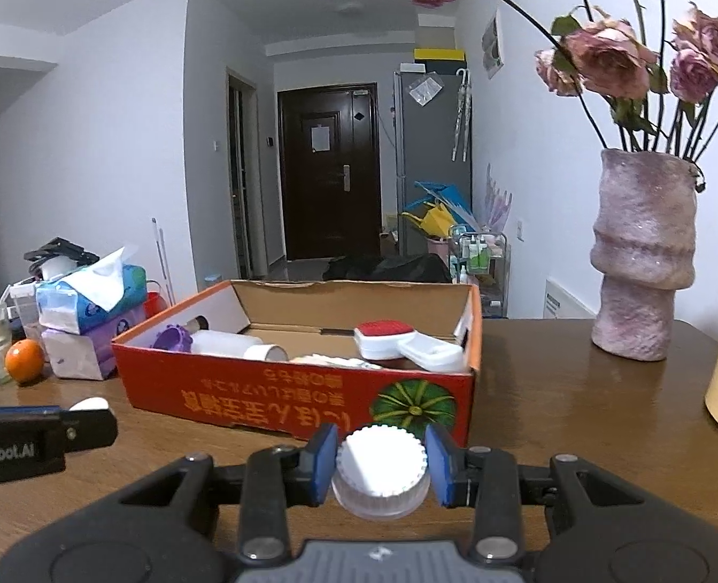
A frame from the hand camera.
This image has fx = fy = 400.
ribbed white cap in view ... Yes.
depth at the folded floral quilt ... Not visible.
